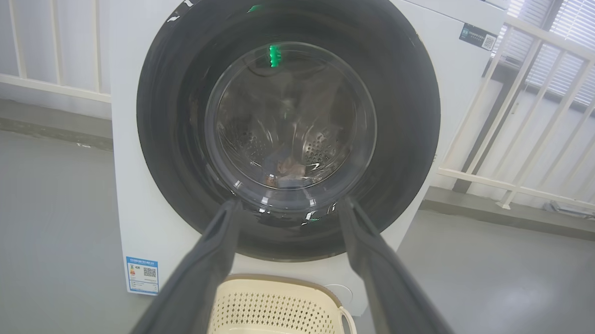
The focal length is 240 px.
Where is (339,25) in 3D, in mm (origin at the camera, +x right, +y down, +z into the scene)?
(58, -197, 343)

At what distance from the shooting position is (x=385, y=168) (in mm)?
427

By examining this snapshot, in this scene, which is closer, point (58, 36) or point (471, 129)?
point (58, 36)

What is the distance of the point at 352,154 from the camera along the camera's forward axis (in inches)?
17.65

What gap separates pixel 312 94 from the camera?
0.409 metres

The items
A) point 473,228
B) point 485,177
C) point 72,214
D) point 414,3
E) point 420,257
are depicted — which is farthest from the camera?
point 485,177

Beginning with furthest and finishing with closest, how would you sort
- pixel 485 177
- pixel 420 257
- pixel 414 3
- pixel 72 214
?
pixel 485 177 → pixel 420 257 → pixel 72 214 → pixel 414 3

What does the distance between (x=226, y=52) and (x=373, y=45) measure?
21.4 cm

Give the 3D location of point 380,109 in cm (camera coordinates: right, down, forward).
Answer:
(13.6, -9.2, 39.9)

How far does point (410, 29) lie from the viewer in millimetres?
333

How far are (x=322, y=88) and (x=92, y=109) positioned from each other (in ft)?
4.594

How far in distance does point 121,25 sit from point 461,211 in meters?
1.767

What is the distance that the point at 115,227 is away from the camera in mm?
746

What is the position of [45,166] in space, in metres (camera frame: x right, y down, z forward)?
(-1.028, -0.005, 0.949)

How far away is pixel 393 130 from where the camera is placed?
0.404 metres

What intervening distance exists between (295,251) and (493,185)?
67.93 inches

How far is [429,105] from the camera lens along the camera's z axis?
375 millimetres

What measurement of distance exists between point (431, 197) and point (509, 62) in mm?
897

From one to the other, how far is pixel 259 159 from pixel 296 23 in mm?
227

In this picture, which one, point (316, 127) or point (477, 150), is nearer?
point (316, 127)

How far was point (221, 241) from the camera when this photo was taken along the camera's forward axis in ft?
0.266

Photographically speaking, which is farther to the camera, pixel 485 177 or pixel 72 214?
pixel 485 177

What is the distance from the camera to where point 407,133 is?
398mm
